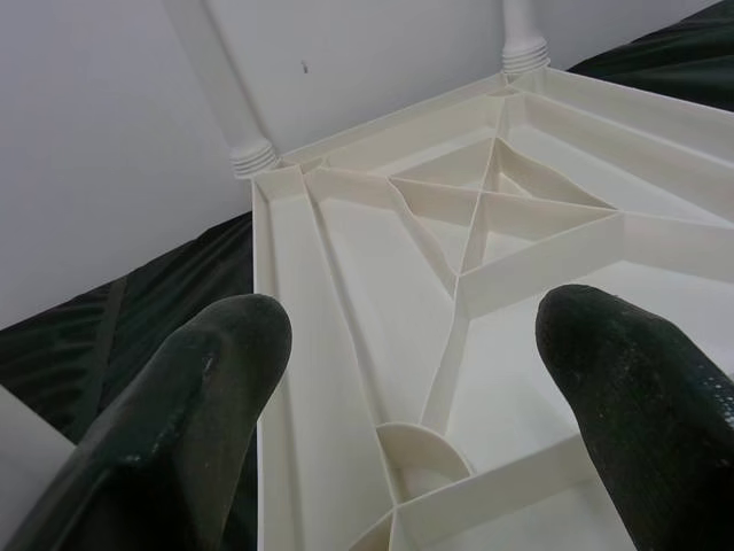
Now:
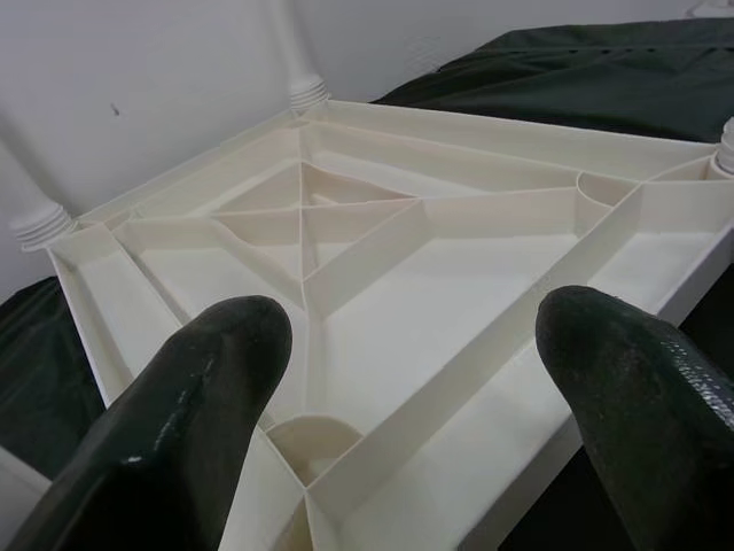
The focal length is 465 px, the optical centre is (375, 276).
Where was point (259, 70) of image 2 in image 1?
[476, 27]
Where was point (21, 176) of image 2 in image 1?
[246, 109]
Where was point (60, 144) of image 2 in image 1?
[280, 83]
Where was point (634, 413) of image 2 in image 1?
on the gripper
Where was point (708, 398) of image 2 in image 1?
on the gripper
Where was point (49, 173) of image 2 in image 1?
[267, 111]
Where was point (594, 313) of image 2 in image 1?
on the gripper
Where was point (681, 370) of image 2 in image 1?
on the gripper
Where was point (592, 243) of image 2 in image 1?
out of view
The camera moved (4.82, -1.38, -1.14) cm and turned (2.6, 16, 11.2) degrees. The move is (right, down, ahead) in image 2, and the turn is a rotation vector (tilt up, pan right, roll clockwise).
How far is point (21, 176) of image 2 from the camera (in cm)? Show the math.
In image 1: (246, 109)
Lens distortion: too large to triangulate
Estimated depth ≈ 41.9 cm
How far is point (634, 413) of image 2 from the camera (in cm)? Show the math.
In image 1: it moves with the camera, so can't triangulate
Estimated depth ≈ 7.0 cm
